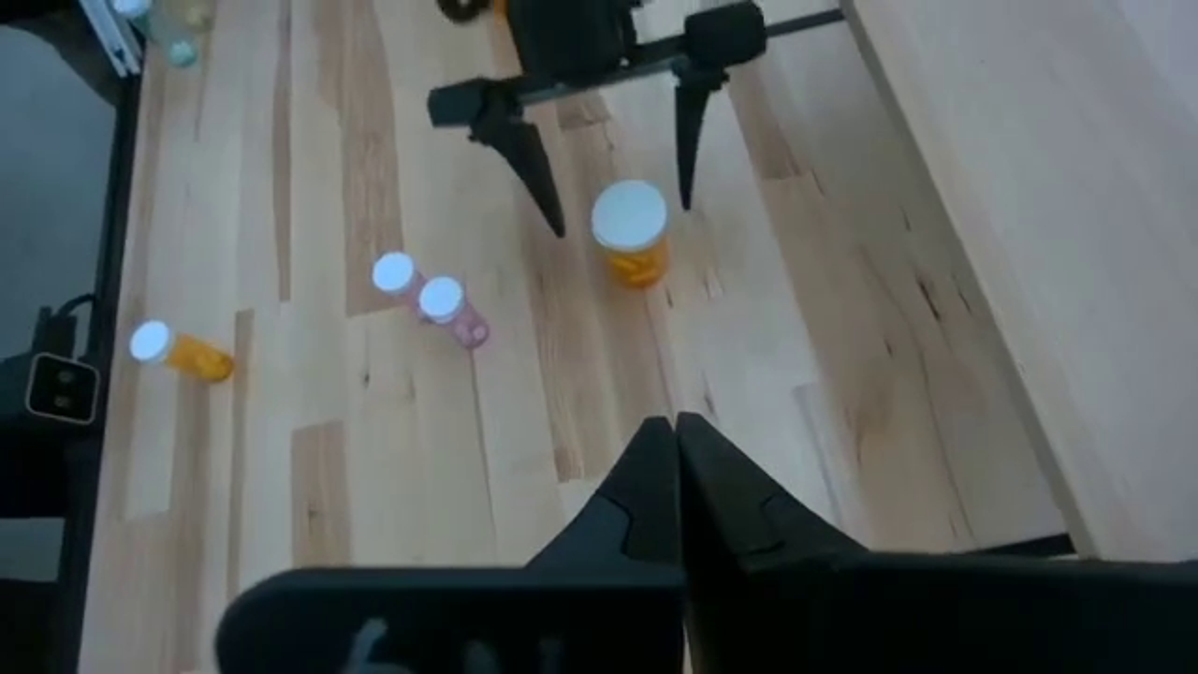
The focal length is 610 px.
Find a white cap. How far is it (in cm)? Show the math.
Location: (629, 214)
Endpoints: (592, 216), (667, 216)
Span in pixels = 667 − 592 = 75 px
Actual span ≈ 4.4 cm
Distance = focal length × actual span ÷ span in pixels = 610 × 4.4 ÷ 75 = 35.8 cm
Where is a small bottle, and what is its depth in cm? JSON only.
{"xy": [446, 307], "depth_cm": 36.0}
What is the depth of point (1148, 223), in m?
0.23
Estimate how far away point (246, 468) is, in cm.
40.8
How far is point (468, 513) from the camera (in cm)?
37.9
